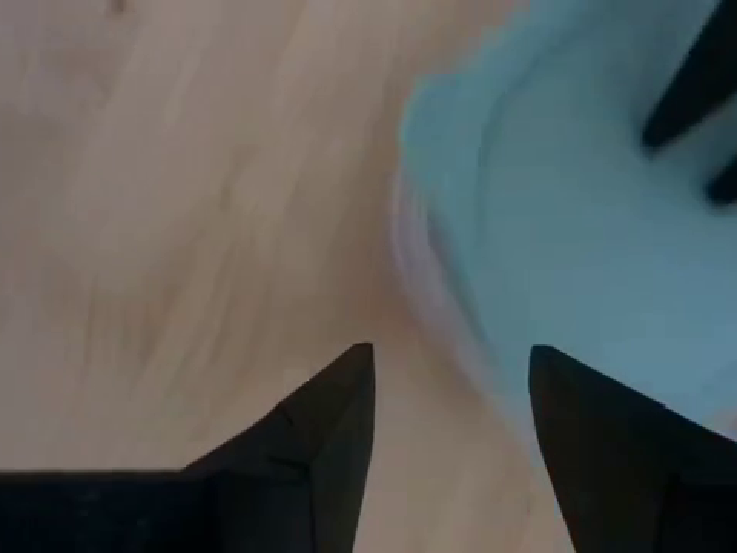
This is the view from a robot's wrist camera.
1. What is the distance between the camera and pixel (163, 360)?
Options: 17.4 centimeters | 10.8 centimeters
17.4 centimeters
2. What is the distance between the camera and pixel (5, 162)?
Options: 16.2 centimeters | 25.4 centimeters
16.2 centimeters
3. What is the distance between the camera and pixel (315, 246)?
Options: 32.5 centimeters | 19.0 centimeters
19.0 centimeters
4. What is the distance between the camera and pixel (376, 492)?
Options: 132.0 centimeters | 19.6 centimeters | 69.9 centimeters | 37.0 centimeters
19.6 centimeters
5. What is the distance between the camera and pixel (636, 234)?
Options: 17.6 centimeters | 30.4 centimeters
17.6 centimeters
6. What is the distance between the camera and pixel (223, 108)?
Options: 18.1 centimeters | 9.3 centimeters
18.1 centimeters
